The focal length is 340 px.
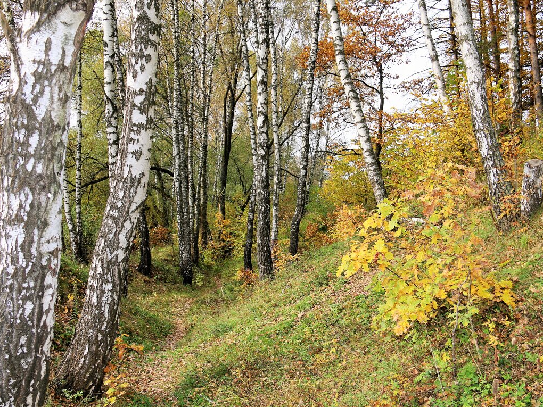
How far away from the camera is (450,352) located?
3.38 m

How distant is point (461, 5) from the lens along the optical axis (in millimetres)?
5450

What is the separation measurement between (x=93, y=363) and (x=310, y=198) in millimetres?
15926

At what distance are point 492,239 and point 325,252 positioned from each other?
5342mm

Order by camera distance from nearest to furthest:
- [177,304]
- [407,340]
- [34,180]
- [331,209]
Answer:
1. [34,180]
2. [407,340]
3. [177,304]
4. [331,209]

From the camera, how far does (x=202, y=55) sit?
13382 mm

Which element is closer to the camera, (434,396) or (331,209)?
(434,396)

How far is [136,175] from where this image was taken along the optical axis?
433cm

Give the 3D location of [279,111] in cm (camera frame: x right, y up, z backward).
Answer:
(44, 490, -1814)

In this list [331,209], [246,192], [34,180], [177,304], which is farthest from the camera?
[246,192]

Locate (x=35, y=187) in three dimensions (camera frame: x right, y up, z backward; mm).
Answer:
(-1695, 119, -2430)

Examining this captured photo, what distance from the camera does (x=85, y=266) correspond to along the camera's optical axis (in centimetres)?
958

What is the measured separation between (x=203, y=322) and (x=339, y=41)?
7176 mm

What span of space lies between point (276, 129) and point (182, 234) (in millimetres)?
5052

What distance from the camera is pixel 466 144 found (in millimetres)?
8400

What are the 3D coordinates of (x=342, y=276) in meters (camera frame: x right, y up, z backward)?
(1.49, -1.54, -7.14)

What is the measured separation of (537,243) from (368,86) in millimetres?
10362

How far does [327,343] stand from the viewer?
4.72 m

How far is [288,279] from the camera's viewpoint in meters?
8.81

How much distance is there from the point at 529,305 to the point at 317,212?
12071 mm

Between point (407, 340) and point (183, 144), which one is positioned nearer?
point (407, 340)

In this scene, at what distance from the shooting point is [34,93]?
2.42 m
